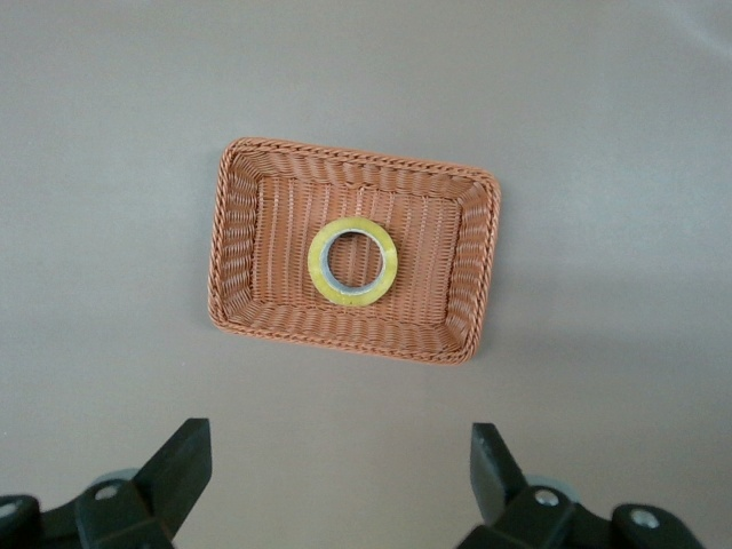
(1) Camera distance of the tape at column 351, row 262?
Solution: Close to 608 mm.
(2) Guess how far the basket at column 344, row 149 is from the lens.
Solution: 539 mm, roughly.
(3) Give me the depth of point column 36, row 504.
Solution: Somewhere near 101 mm.
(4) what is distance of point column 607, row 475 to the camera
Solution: I'd say 625 mm.
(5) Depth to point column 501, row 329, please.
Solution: It's 610 mm away.
